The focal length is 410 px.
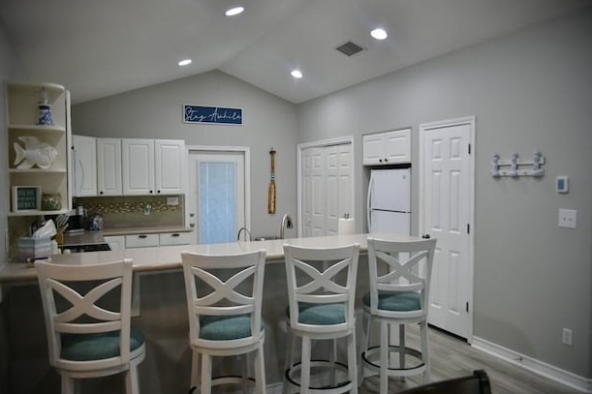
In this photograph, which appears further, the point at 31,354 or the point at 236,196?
the point at 236,196

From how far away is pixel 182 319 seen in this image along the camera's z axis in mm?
2500

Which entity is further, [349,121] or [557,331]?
[349,121]

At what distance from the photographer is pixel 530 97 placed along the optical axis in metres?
3.28

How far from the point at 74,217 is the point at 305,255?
13.7ft

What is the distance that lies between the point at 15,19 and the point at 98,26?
21.3 inches

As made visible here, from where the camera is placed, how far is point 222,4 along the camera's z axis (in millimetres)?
3262

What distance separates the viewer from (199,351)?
2.09 meters

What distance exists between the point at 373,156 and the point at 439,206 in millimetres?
1191

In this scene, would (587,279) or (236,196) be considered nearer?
(587,279)

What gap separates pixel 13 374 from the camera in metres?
2.18

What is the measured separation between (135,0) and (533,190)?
10.4 ft

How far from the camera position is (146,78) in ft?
17.1

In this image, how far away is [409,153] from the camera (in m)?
4.46

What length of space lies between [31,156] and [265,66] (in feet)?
12.2

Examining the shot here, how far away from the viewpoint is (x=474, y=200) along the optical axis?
375 centimetres

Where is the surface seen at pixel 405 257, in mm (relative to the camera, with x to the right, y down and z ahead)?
(1213, 677, 4601)

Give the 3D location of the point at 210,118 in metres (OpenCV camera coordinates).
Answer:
(-1.28, -1.18, 6.20)

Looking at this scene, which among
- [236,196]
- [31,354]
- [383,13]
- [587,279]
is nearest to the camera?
[31,354]

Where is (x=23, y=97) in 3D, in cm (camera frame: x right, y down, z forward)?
(-170, -62, 257)

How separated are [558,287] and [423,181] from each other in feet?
5.18

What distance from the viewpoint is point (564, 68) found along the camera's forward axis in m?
3.04

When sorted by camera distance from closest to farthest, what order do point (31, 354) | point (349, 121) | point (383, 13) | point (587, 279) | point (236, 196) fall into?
point (31, 354), point (587, 279), point (383, 13), point (349, 121), point (236, 196)
